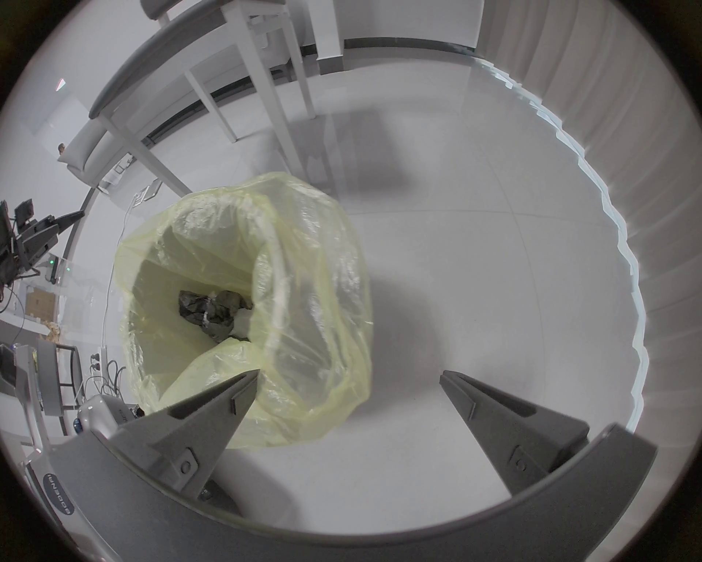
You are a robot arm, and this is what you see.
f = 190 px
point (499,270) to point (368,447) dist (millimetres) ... 435
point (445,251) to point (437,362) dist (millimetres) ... 217
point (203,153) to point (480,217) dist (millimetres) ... 1058
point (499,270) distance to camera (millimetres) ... 336
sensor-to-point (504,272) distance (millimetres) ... 333
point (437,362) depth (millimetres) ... 309
